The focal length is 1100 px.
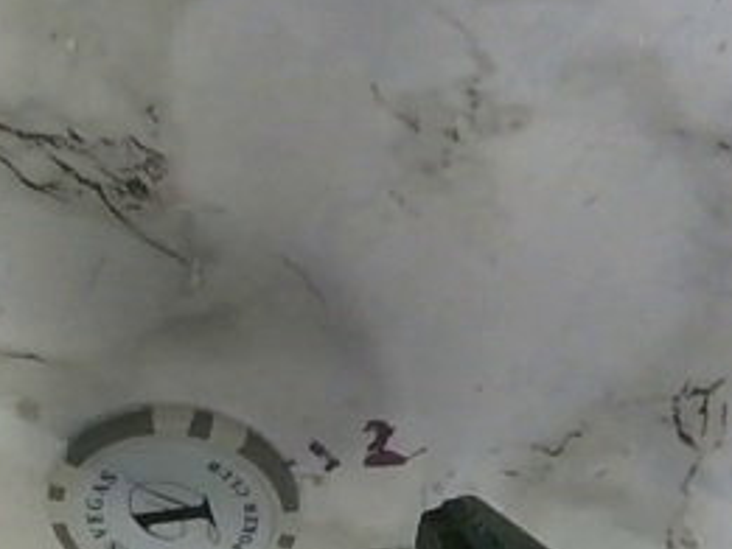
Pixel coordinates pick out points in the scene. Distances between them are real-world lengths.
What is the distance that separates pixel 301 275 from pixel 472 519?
1.61 inches

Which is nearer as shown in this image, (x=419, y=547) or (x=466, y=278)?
(x=466, y=278)

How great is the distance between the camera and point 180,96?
0.136 meters

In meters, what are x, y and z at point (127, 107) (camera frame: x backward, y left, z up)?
(-0.136, 0.030, 0.021)

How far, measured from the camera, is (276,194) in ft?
0.473

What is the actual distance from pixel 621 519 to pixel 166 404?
0.075 m

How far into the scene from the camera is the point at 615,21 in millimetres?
135

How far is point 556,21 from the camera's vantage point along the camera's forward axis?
0.440ft

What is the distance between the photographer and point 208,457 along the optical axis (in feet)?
0.548

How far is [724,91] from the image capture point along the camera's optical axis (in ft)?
0.459

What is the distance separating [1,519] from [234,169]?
75 mm

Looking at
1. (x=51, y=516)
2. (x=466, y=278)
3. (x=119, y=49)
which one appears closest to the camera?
(x=119, y=49)

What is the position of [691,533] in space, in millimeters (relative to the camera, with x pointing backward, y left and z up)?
(-182, -52, -42)

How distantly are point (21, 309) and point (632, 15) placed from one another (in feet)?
0.289

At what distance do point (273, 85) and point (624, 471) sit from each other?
8.3 cm

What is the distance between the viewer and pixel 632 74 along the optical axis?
13.8 cm

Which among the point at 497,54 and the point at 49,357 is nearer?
the point at 497,54

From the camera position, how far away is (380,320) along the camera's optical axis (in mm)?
156

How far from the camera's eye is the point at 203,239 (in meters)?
0.147

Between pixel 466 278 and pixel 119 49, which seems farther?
pixel 466 278

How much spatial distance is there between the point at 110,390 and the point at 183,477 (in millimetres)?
20

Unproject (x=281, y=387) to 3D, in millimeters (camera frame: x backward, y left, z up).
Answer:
(-162, 13, -17)

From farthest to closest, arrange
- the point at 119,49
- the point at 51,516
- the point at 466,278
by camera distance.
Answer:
the point at 51,516, the point at 466,278, the point at 119,49
